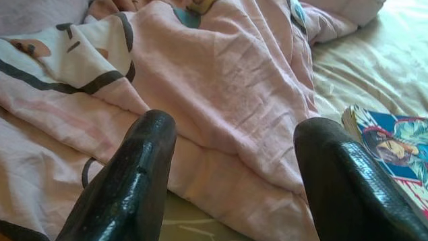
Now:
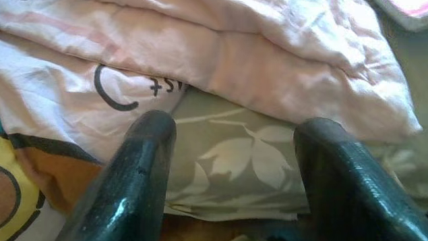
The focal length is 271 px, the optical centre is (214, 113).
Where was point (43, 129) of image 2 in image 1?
[18, 216]
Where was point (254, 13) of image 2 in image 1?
[235, 140]
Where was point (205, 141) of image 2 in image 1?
out of view
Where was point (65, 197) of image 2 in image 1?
out of view
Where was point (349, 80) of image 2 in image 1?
[308, 209]
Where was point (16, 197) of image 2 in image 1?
out of view
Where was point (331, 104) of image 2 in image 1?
[291, 229]
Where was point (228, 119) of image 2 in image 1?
[197, 227]
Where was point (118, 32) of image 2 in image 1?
[116, 132]
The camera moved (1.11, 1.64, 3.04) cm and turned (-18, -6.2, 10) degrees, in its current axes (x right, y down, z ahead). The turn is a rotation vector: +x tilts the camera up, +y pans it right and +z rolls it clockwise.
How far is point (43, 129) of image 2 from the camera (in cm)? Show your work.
Same point in image 1: (18, 216)
Lens distortion: small
With the camera's turn undone = (18, 216) rotated by (18, 6.2, -10) degrees = (83, 148)
Disparity in x = 83 - 43 = 40 px
Pixels from centre = 83 - 214 = -131 px
Depth = (focal length * move right - pixels from centre * move ahead) / disparity = (271 * 1.11 - (-131) * 3.04) / 40 = (300.81 - (-398.24)) / 40 = 699.05 / 40 = 17.5 cm
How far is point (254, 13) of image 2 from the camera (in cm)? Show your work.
Same point in image 1: (235, 140)
Lens distortion: small
With the camera's turn undone = (235, 140) rotated by (18, 6.2, -10) degrees = (263, 47)
Disparity in y = 47 - 13 = 34 px
Pixels from centre = 47 - 113 = -66 px
Depth = (focal length * move down - pixels from centre * move ahead) / disparity = (271 * 1.64 - (-66) * 3.04) / 34 = (444.44 - (-200.64)) / 34 = 645.08 / 34 = 19.0 cm
